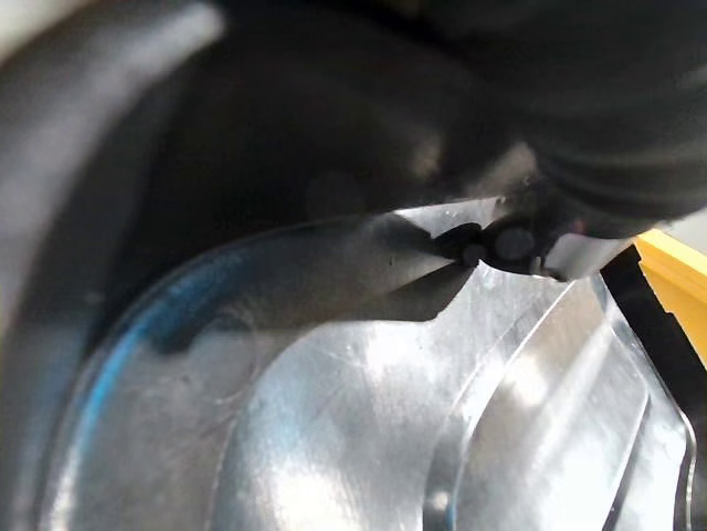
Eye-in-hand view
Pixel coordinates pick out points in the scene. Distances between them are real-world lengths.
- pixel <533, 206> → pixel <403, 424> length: 2.9 inches
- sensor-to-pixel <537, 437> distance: 4.9 inches
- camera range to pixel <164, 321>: 2.8 inches
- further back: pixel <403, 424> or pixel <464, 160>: pixel <403, 424>
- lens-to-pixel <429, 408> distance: 4.2 inches
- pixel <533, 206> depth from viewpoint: 3.7 inches
